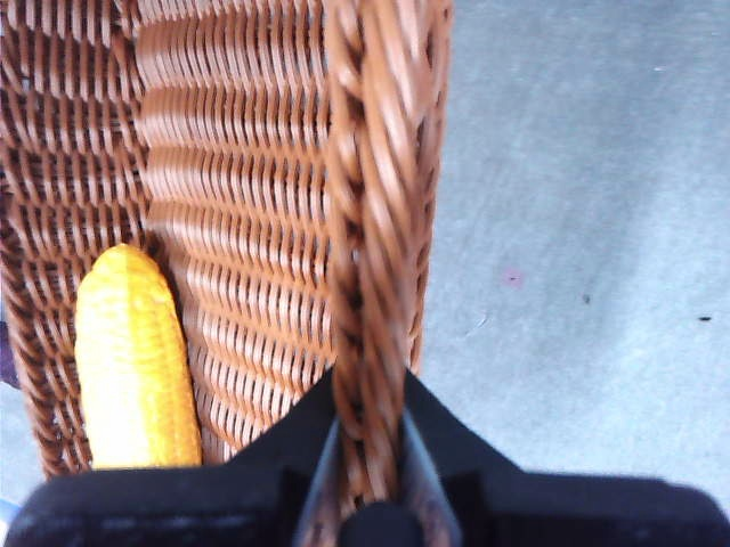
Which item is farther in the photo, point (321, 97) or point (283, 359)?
point (283, 359)

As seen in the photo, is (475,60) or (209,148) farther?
(475,60)

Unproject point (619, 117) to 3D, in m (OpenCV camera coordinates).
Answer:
(0.117, -0.073, 0.246)

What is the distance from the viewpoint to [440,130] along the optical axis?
0.321ft

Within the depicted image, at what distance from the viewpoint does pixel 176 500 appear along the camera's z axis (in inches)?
2.10

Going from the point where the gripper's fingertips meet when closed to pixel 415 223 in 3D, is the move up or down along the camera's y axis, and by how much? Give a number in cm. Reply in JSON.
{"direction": "up", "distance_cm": 3.5}

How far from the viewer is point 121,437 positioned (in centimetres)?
19.7

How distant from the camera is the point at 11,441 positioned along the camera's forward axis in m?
0.40

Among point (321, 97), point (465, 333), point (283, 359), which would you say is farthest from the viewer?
point (465, 333)

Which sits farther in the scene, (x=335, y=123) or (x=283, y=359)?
(x=283, y=359)

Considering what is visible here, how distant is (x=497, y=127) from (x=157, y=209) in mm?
168

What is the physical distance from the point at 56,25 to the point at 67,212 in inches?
2.87

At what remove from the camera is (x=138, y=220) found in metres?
0.22

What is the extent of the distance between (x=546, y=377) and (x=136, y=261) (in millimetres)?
208

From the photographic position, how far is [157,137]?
21.0 centimetres

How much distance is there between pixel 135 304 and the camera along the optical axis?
7.79 inches

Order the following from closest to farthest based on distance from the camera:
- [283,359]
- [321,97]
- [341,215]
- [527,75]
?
[341,215] → [321,97] → [283,359] → [527,75]

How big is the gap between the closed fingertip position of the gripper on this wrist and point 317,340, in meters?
0.04

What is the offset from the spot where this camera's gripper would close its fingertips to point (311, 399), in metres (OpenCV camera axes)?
(-0.012, 0.000, -0.031)

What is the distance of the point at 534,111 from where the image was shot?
0.26m

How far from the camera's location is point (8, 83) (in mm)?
197

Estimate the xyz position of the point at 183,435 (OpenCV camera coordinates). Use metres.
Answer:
(-0.077, 0.066, 0.208)

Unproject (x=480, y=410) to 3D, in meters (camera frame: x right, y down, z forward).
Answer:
(0.059, 0.078, 0.287)

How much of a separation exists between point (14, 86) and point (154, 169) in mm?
59

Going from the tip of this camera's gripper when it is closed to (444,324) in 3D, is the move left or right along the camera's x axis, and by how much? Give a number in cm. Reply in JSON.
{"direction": "right", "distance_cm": 3.9}

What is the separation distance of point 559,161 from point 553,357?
0.10 meters

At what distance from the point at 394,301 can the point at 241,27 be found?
12.5 cm
